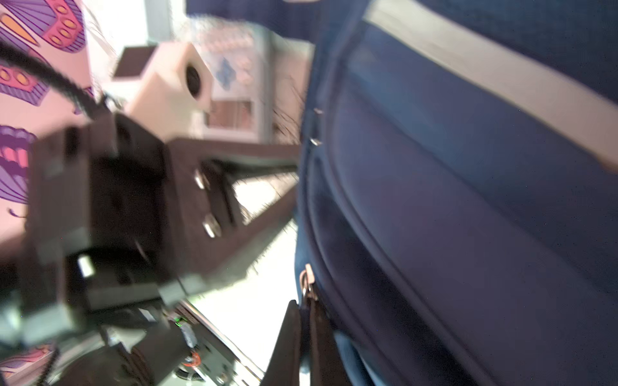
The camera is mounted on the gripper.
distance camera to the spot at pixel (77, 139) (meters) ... 0.076
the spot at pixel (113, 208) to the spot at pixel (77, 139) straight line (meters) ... 0.028
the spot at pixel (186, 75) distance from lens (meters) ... 0.133
